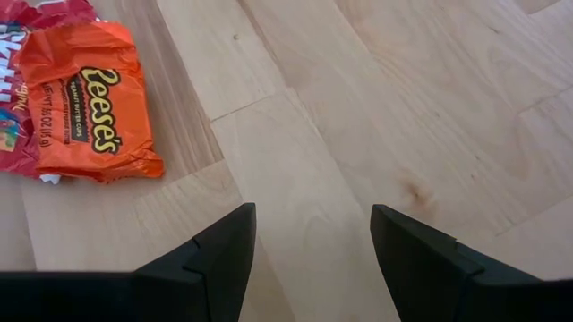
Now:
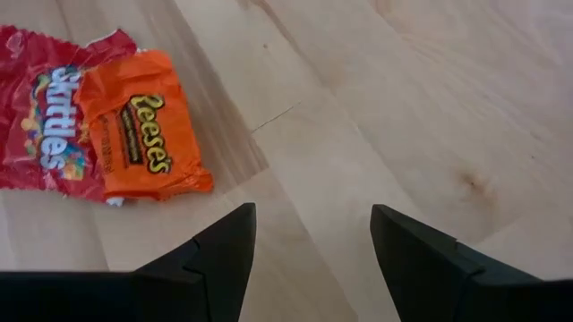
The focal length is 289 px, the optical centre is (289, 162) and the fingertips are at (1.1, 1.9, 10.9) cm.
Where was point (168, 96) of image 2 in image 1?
[124, 73]
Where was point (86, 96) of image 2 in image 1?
[28, 59]
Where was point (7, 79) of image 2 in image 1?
out of view
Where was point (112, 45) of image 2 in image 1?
[68, 10]
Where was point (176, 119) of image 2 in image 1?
[131, 98]
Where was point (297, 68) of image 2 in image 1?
[265, 64]
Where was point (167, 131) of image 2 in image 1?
[119, 110]
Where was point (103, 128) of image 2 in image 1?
[45, 97]
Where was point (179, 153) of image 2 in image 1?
[130, 134]
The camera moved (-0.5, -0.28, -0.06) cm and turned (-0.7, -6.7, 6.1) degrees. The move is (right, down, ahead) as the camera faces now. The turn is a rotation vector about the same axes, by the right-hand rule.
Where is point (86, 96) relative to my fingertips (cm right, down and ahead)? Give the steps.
In image 1: (28, 59)
Lens distortion: small
With the camera's turn undone = (28, 59) rotated by (0.7, 6.7, -6.1) degrees = (74, 89)
Shift in x = 74 - 86 = -12 px
Pixels from centre = 74 - 289 = -215 px
Depth = (focal length × move right - pixels from centre × move ahead) / shift = (289 × (-0.5) - (-215) × (-0.06)) / (-12) = (-144.5 - 12.9) / (-12) = -157.4 / (-12) = 13.1 cm
Right of the camera = (x - centre x) × depth / focal length = (86 - 289) × 13.1 / 289 = -9.2 cm
Down from the camera = (y - centre y) × depth / focal length = (96 - 162) × 13.1 / 289 = -3.0 cm
Offset = (right, down, depth) - fingertips = (-9.2, -3.0, 13.1) - (1.1, 1.9, 10.9) = (-10.3, -4.9, 2.2) cm
Would the fingertips close on that exact spot? no
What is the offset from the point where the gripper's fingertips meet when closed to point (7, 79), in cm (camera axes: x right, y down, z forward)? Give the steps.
In image 1: out of view, so can't triangulate
Depth by eye ≈ 14.6 cm
Right of the camera ≈ -14.4 cm
Down from the camera ≈ -4.3 cm
Offset = (right, down, depth) - fingertips = (-14.4, -4.3, 14.6) - (1.1, 1.9, 10.9) = (-15.5, -6.2, 3.7) cm
Would the fingertips close on that exact spot? no
